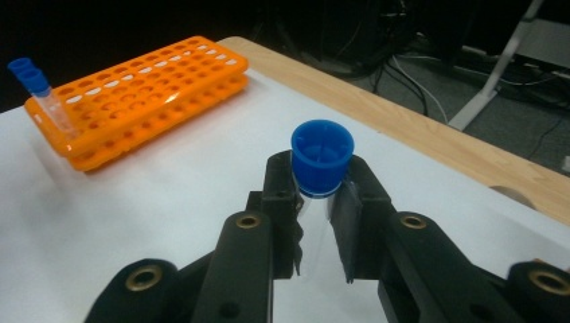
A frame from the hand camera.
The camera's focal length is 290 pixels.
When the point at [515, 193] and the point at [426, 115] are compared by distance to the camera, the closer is the point at [515, 193].
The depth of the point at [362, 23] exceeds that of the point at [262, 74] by thirty-eight inches.
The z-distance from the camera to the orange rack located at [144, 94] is thirteen inches.
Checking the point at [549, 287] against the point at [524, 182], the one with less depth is the point at [549, 287].
